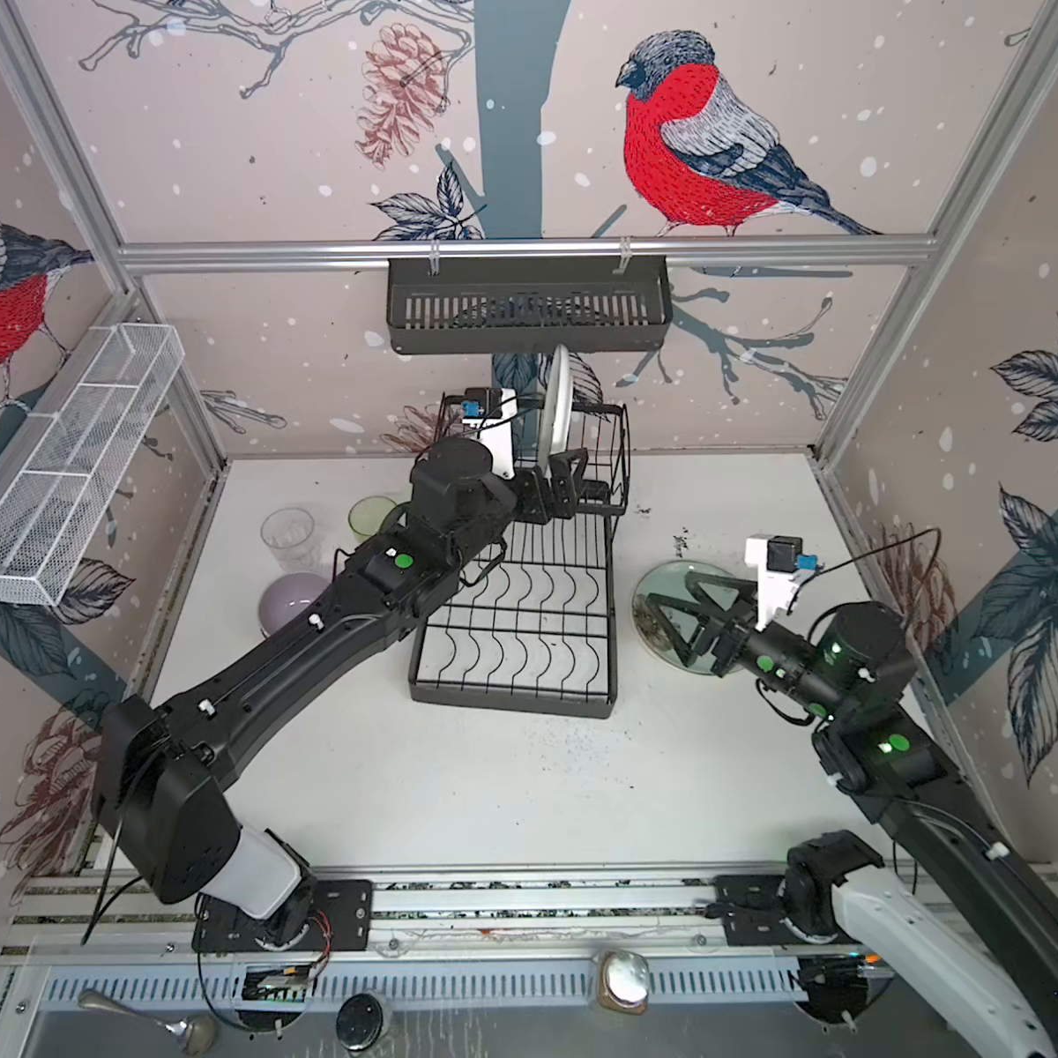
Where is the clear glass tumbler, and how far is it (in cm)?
(290, 534), 107.9 cm
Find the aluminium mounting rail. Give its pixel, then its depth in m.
(115, 912), 0.756 m
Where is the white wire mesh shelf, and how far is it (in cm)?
(40, 525), 73.0 cm
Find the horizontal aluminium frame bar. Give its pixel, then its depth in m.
(391, 249), 0.963 m
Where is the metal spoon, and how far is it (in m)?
(195, 1031), 0.667 m
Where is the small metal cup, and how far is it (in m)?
(622, 987), 0.618 m
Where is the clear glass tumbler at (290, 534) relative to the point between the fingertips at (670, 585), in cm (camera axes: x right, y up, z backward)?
-53.5, 4.2, -36.8
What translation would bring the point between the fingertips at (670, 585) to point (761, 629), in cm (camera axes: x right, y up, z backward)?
6.9, -3.5, 7.5
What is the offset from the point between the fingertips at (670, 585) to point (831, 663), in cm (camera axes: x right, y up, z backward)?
9.9, -5.0, 15.0
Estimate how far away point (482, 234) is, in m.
0.964
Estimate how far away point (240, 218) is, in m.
0.928
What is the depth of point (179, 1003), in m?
0.703
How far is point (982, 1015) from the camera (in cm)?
49.4
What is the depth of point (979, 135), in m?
0.839
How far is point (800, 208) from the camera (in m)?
0.930
